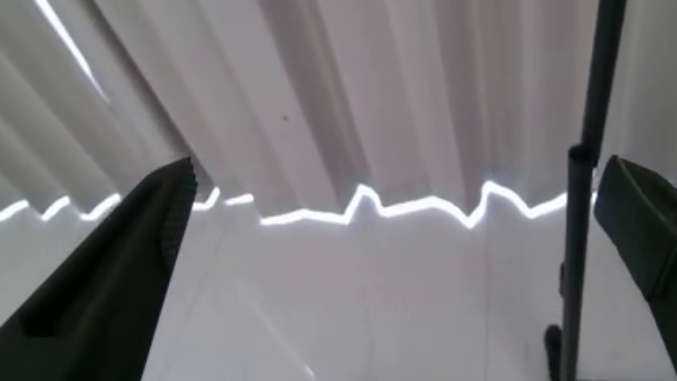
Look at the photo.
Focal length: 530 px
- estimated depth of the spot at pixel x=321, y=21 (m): 1.1
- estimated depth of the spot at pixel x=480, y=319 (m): 1.2
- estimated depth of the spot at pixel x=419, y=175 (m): 1.4
